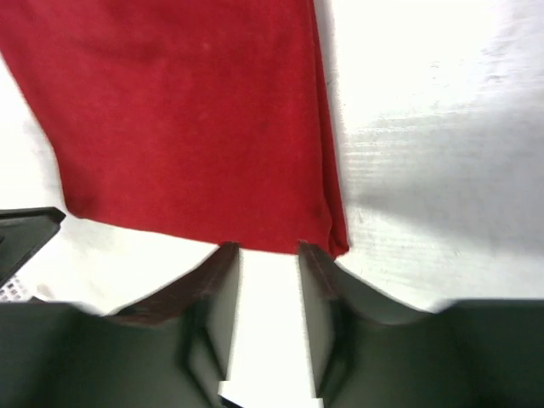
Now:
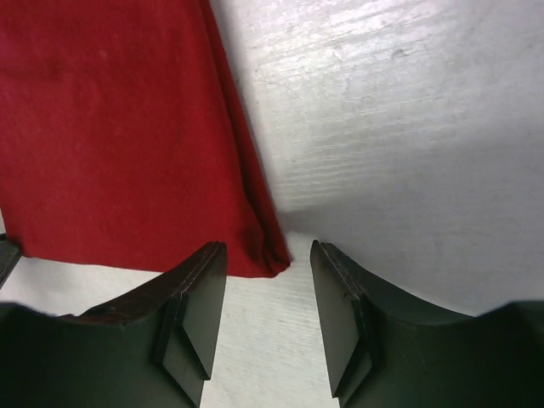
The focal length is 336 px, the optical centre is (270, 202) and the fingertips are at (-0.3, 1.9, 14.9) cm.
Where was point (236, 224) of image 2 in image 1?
[309, 212]
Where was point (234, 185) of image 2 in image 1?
[310, 176]
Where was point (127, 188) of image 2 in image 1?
[200, 166]
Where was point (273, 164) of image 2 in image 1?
[348, 160]
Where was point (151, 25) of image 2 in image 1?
[260, 27]
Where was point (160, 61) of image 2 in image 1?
[261, 60]
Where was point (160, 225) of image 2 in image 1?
[227, 203]
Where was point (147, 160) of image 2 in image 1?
[225, 143]
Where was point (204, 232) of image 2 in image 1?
[274, 215]
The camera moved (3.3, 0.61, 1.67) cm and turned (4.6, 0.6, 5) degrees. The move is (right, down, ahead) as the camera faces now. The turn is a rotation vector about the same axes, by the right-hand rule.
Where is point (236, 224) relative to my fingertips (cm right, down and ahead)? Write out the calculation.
In image 1: (309, 212)
Lens distortion: small
With the camera's turn undone = (309, 212) rotated by (-4.6, -0.6, -5) degrees = (308, 236)
Disparity in x = 308 − 236 = 72 px
Pixels from centre = 308 − 270 = 38 px
Depth = (focal length × move right − pixels from centre × move ahead) / disparity = (336 × 3.3 − 38 × 1.67) / 72 = (1108.8 − 63.46) / 72 = 1045.34 / 72 = 14.5 cm
Right of the camera = (x − centre x) × depth / focal length = (236 − 270) × 14.5 / 336 = -1.5 cm
Down from the camera = (y − centre y) × depth / focal length = (224 − 202) × 14.5 / 336 = 0.9 cm
Offset = (right, down, depth) − fingertips = (-1.5, 0.9, 14.5) − (-0.3, 1.9, 14.9) = (-1.2, -1.0, -0.4) cm
Between the fingers? yes
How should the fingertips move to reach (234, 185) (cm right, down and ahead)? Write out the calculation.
In image 1: (310, 176)
Lens distortion: small
With the camera's turn undone = (310, 176) rotated by (-4.6, -0.6, -5) degrees = (305, 200)
Disparity in x = 305 − 234 = 71 px
Pixels from centre = 305 − 270 = 35 px
Depth = (focal length × move right − pixels from centre × move ahead) / disparity = (336 × 3.3 − 35 × 1.67) / 71 = (1108.8 − 58.45) / 71 = 1050.35 / 71 = 14.8 cm
Right of the camera = (x − centre x) × depth / focal length = (234 − 270) × 14.8 / 336 = -1.6 cm
Down from the camera = (y − centre y) × depth / focal length = (185 − 202) × 14.8 / 336 = -0.7 cm
Offset = (right, down, depth) − fingertips = (-1.6, -0.7, 14.8) − (-0.3, 1.9, 14.9) = (-1.3, -2.6, -0.1) cm
Between the fingers? no
